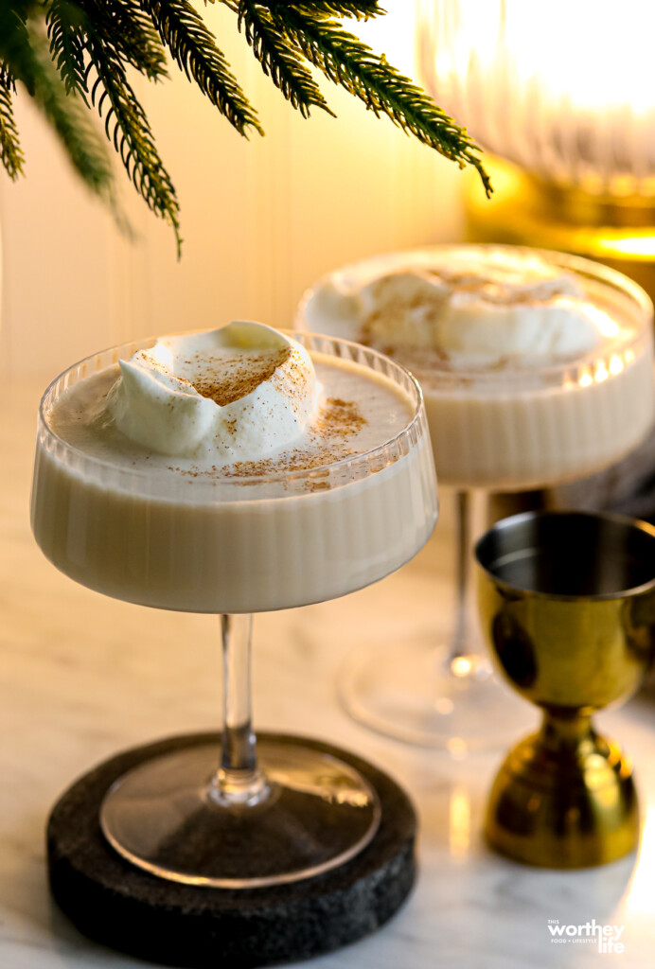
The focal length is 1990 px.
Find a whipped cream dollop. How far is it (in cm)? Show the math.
Pixel: (469, 308)
Endpoints: (313, 299), (618, 325)
Apparent size = √((618 − 313)² + (325 − 299)²) = 306 px
Real size ≈ 9.5 cm
Distance = focal length × real size / apparent size = 1990 × 9.5 / 306 = 61.8 cm
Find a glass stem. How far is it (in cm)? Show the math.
Pixel: (238, 720)
Endpoints: (235, 615), (240, 803)
Apparent size = √((240 − 235)² + (803 − 615)²) = 188 px
Real size ≈ 5.3 cm
Distance = focal length × real size / apparent size = 1990 × 5.3 / 188 = 56.1 cm
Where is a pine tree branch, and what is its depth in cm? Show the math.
Pixel: (131, 134)
Endpoints: (90, 36), (179, 251)
Apparent size = √((179 − 90)² + (251 − 36)²) = 233 px
Real size ≈ 5.4 cm
Distance = focal length × real size / apparent size = 1990 × 5.4 / 233 = 46.1 cm
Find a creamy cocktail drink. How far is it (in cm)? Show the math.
Pixel: (236, 545)
Endpoints: (231, 326), (240, 884)
Apparent size = √((240 − 231)² + (884 − 326)²) = 558 px
Real size ≈ 13.8 cm
Distance = focal length × real size / apparent size = 1990 × 13.8 / 558 = 49.2 cm
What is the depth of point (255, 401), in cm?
47.8
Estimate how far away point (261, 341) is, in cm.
51.5
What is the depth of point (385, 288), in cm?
62.5
